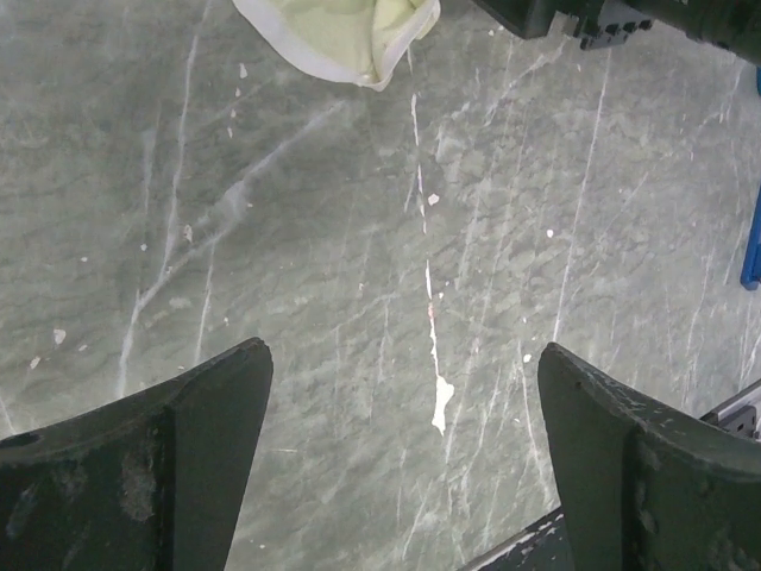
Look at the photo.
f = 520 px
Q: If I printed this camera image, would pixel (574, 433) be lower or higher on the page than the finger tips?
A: In the camera image, pixel (574, 433) appears lower than the finger tips.
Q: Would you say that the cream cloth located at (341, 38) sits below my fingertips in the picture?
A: No.
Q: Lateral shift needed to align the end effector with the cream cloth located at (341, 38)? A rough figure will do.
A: The off-center distance of the cream cloth from the gripper centerline is 40 mm left.
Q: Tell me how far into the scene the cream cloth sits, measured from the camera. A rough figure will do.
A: The depth of the cream cloth is 277 mm.
